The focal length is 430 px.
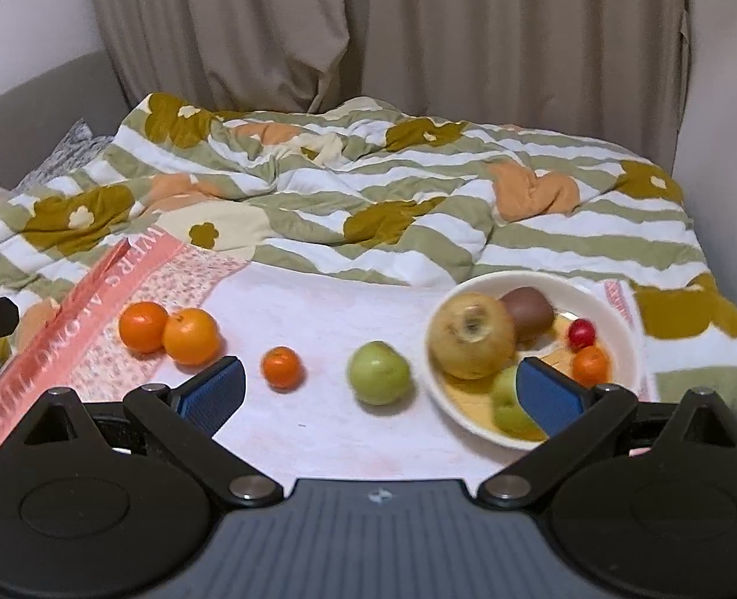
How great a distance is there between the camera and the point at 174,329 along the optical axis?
0.391 meters

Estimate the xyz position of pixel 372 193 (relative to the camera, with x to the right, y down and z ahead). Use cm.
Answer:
(0.9, -24.2, 97.9)

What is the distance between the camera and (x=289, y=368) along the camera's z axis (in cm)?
37.6

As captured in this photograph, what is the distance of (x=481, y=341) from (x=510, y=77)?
4.059 feet

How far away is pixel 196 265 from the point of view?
54.7 cm

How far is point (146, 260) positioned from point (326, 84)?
1.019m

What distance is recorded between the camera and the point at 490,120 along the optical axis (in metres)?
1.371

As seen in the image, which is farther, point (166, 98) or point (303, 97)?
point (303, 97)

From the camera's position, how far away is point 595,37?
106.8 cm

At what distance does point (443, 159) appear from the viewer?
1086mm

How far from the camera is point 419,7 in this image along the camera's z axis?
3.849ft

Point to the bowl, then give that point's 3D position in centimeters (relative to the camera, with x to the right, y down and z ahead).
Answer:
(620, 319), at (23.8, 2.4, 36.4)

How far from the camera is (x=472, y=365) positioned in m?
0.336

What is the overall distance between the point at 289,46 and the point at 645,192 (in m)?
1.151

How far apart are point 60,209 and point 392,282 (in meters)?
0.908

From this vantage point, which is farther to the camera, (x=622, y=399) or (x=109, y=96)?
(x=109, y=96)

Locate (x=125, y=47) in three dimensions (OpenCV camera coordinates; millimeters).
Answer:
(-1003, -990, 1342)

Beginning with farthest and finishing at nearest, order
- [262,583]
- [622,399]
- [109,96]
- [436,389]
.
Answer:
[109,96] > [436,389] > [622,399] > [262,583]
